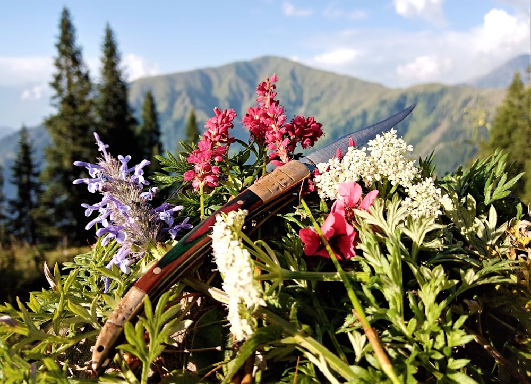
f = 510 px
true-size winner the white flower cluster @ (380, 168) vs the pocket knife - the pocket knife
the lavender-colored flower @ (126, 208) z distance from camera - 25 centimeters
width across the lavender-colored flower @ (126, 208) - 4 centimeters
